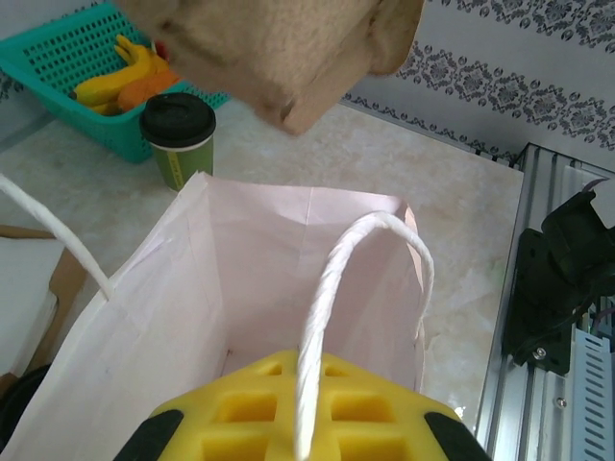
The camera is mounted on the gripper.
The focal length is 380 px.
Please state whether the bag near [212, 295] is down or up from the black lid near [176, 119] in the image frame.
down

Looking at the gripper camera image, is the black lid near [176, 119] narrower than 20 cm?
yes

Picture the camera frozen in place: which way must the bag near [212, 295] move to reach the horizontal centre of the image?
right

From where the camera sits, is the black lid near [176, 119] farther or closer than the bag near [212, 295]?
farther

